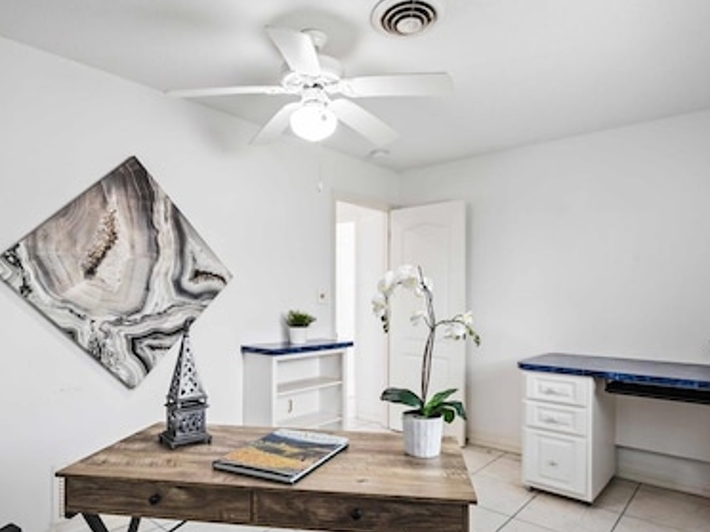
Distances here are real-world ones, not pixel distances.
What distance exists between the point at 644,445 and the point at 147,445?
3.23m

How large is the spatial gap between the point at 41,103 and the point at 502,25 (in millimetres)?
2279

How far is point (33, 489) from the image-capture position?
2.33m

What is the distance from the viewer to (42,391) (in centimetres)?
241

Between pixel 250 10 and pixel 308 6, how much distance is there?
0.82ft

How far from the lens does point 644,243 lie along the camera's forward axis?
347 centimetres

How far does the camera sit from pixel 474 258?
4.32 metres

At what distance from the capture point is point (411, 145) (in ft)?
13.3

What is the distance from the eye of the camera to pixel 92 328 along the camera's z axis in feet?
8.54

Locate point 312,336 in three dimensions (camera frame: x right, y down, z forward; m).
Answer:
(-0.35, 0.58, 3.91)

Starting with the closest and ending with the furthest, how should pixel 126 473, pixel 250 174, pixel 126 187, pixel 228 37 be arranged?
pixel 126 473 → pixel 228 37 → pixel 126 187 → pixel 250 174

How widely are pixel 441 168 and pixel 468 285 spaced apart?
1113mm

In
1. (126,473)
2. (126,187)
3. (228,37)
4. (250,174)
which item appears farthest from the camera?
(250,174)

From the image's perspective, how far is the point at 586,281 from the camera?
12.1 ft

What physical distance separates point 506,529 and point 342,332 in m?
3.36

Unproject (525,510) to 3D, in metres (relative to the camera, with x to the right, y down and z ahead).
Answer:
(1.04, 1.50, 2.91)

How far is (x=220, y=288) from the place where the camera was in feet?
10.7

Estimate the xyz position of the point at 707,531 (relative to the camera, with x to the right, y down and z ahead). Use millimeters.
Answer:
(1953, 1481, 2653)

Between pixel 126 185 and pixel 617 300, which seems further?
pixel 617 300

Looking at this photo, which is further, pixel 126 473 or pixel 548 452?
pixel 548 452

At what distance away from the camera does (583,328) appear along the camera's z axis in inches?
145

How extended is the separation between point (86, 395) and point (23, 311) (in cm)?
55
